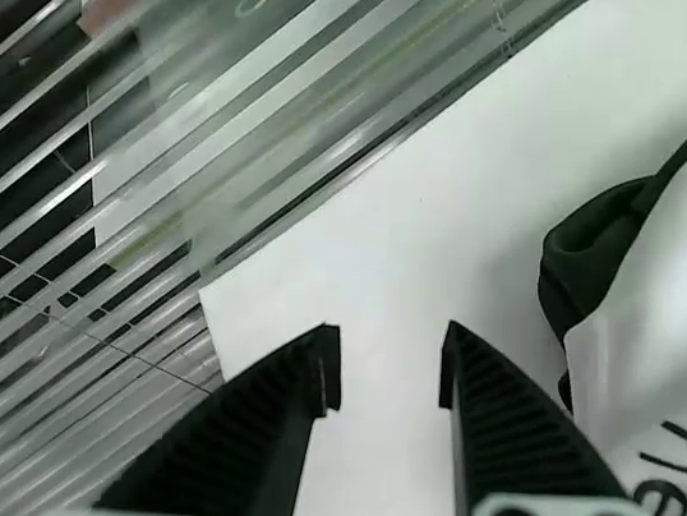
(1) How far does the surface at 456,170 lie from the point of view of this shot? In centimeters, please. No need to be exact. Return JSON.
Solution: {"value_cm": 29}
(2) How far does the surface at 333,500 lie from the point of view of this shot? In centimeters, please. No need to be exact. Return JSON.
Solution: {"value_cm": 24}
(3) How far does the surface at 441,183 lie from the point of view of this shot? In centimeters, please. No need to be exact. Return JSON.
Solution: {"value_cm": 29}
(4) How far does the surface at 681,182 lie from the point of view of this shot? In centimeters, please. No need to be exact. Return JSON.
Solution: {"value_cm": 15}
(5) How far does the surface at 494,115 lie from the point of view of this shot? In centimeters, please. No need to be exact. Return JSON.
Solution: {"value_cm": 30}
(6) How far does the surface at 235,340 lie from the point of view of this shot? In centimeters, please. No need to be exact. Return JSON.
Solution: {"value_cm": 32}
